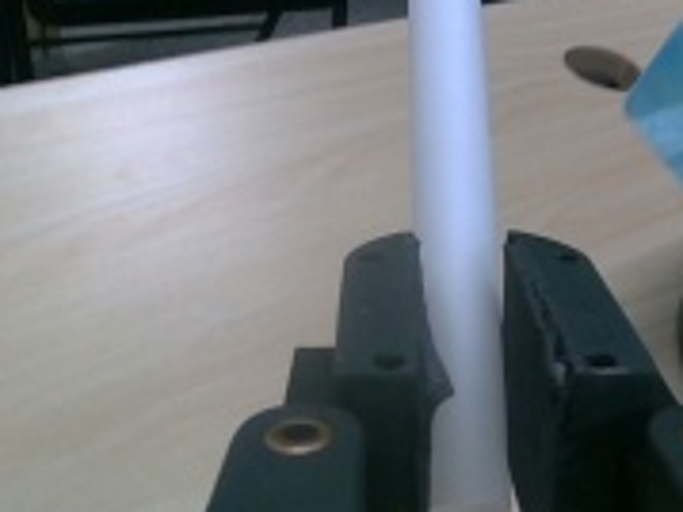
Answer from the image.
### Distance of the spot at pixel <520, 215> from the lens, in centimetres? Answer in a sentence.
The spot at pixel <520, 215> sits 36 centimetres from the camera.

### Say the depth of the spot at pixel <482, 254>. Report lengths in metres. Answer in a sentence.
The distance between the lens and the spot at pixel <482, 254> is 0.11 metres.

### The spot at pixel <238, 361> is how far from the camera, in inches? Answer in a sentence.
Looking through the camera, the spot at pixel <238, 361> is about 11 inches away.

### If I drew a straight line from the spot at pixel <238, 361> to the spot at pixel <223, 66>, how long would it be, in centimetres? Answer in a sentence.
A string stretched from the spot at pixel <238, 361> to the spot at pixel <223, 66> would measure 19 centimetres.

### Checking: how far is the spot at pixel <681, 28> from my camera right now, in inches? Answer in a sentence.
The spot at pixel <681, 28> has a depth from the camera of 8 inches.

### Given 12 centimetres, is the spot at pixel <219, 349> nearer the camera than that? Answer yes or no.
No.

